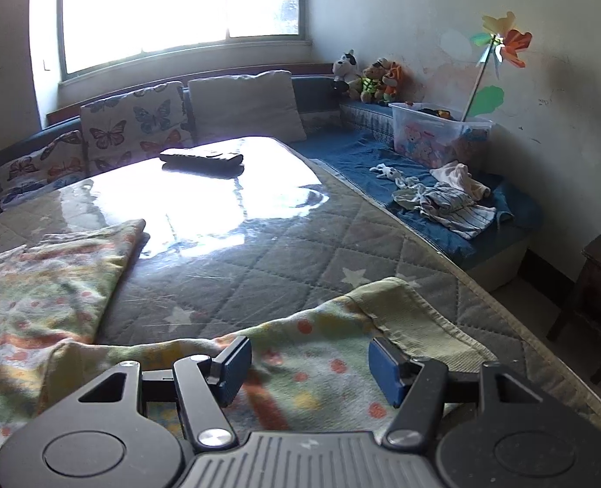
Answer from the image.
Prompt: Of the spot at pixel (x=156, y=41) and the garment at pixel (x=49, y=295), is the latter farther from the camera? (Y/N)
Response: N

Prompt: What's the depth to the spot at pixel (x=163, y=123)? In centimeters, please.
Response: 148.8 cm

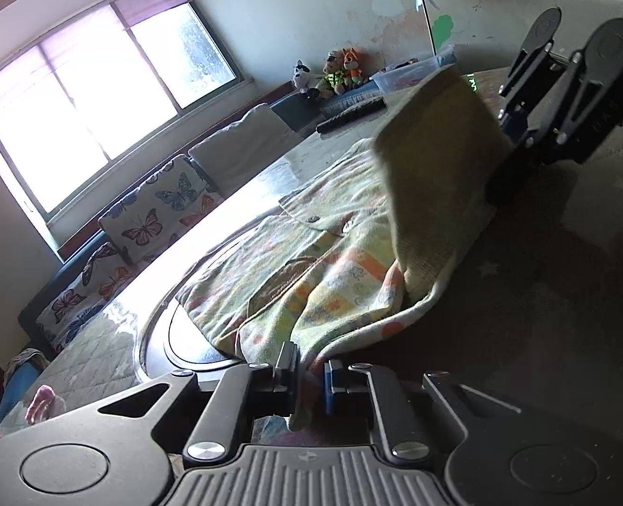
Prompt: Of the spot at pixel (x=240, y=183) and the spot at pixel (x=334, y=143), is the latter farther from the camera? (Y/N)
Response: N

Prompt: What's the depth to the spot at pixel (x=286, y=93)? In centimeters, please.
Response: 244.5 cm

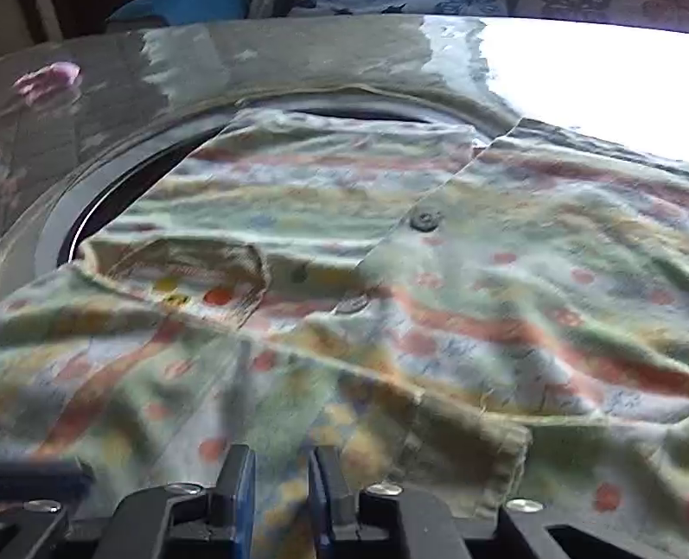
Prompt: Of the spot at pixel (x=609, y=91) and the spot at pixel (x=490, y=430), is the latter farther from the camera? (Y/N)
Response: N

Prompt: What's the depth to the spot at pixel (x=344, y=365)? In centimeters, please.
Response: 19.6 cm

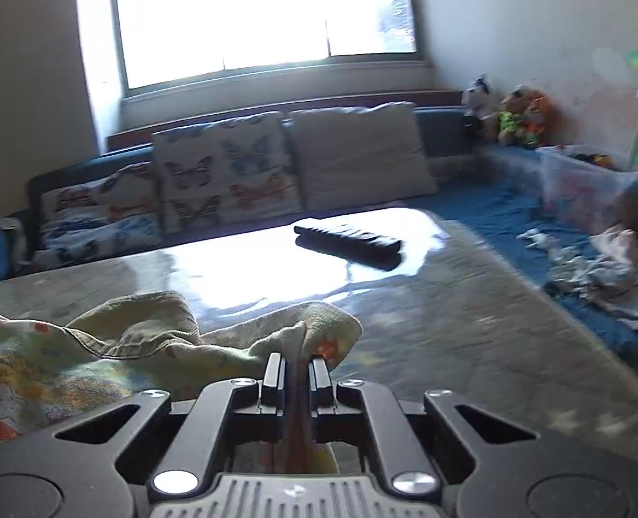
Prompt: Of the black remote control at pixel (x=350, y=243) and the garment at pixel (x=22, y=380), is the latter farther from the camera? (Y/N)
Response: N

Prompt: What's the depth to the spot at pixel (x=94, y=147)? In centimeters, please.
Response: 173.7 cm

